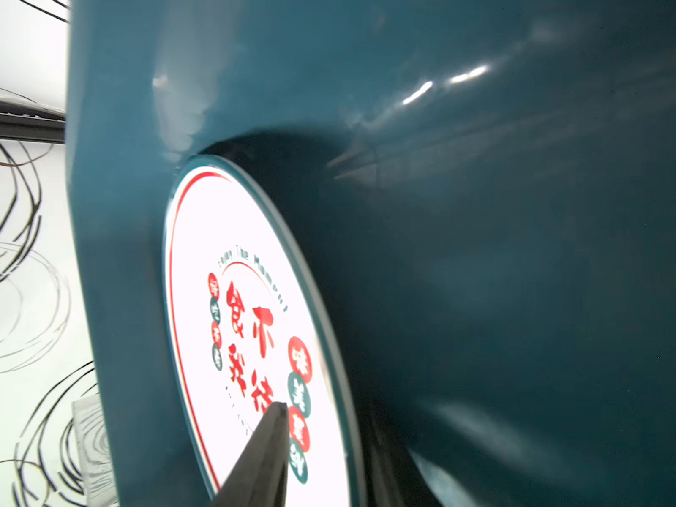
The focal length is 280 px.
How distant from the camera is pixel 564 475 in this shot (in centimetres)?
6.6

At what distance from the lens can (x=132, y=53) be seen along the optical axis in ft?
0.243

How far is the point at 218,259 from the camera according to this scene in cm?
16.2

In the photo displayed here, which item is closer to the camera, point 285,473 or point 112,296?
point 285,473

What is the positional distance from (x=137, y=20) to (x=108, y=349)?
0.213 meters

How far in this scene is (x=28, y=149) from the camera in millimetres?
461

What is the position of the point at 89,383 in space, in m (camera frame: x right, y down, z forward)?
(-0.482, 0.236, 0.521)

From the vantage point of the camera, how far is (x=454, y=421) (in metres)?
0.082

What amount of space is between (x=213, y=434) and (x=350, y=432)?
16.8cm

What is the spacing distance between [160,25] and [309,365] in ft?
0.347

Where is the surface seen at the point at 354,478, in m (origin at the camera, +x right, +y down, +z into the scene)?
(0.004, 0.054, 0.073)

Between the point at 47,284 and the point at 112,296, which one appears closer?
the point at 112,296

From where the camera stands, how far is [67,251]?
0.497 meters

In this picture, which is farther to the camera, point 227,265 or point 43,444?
point 43,444

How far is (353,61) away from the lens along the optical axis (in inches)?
2.30

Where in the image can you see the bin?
(497, 263)

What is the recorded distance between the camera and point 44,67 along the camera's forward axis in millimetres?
365

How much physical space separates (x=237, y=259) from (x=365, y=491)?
10.8 cm
